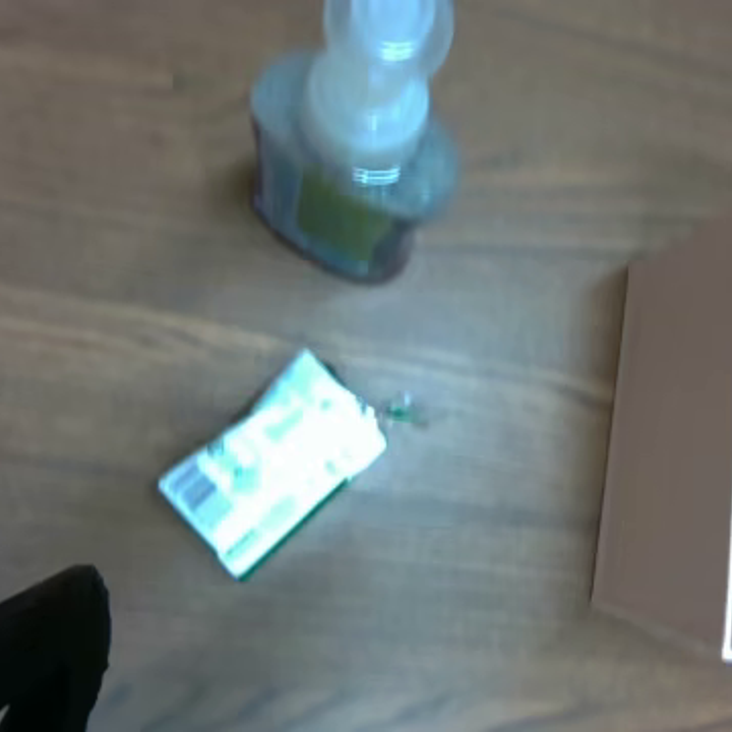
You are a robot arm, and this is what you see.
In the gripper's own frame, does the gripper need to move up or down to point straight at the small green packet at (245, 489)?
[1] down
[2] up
[1]
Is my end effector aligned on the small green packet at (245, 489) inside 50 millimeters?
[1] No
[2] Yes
[1]
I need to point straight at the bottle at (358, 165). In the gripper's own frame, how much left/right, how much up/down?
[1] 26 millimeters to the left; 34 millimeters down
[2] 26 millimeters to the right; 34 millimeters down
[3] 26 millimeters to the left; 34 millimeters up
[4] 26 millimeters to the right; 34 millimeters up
[3]
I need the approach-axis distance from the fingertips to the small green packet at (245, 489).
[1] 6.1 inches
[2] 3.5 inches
[1]
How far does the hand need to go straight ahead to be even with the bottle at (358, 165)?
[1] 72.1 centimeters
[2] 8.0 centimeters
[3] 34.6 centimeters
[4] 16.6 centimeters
[4]
